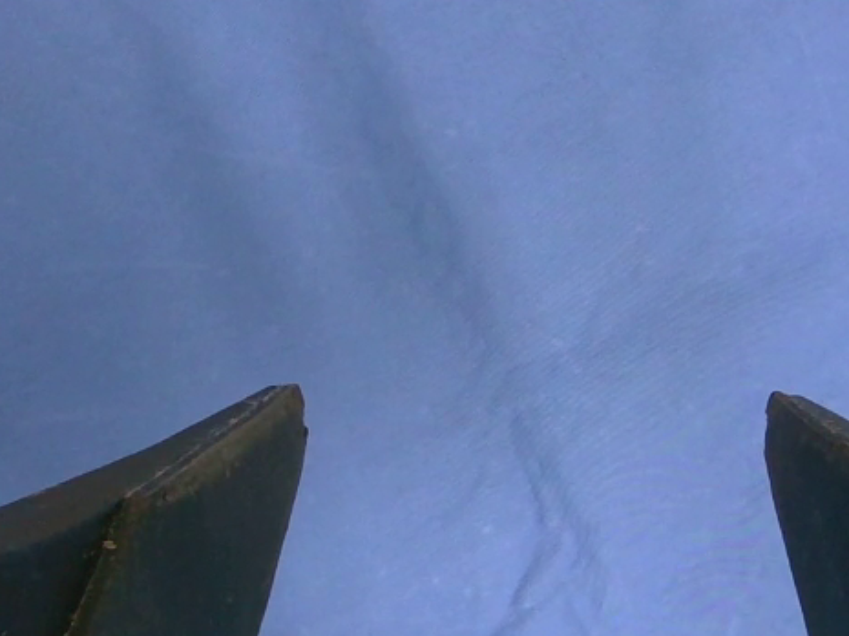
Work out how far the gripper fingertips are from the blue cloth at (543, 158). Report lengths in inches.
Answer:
4.5 inches
